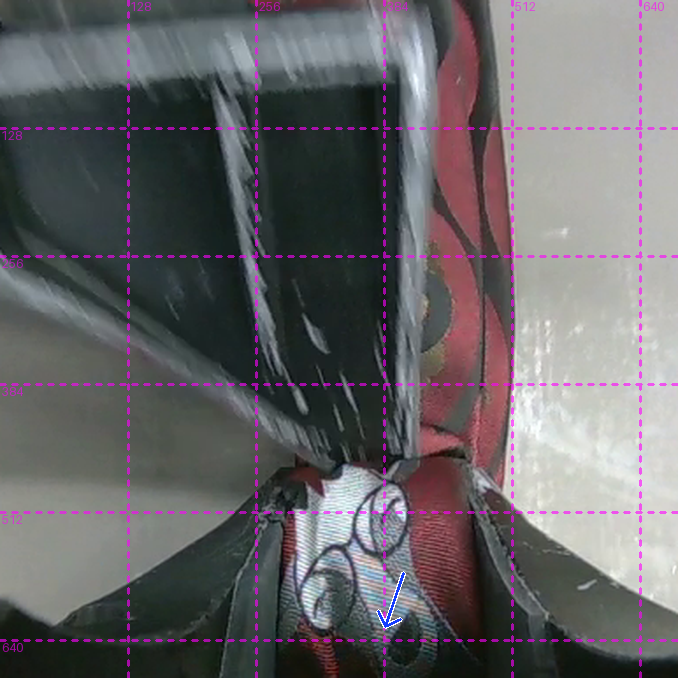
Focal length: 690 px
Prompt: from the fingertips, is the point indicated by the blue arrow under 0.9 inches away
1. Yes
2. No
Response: 2

